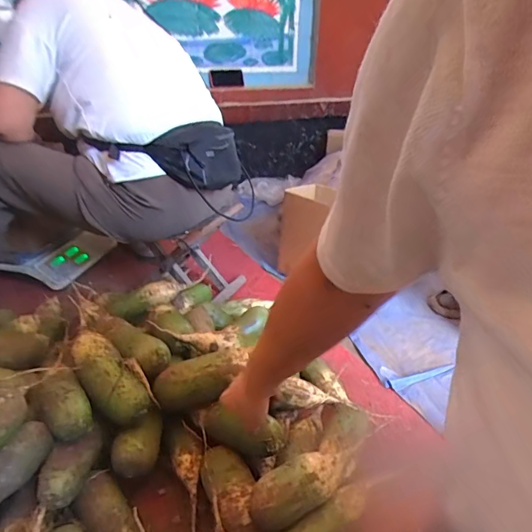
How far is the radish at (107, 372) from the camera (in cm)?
66.3
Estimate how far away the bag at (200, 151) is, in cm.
93.8
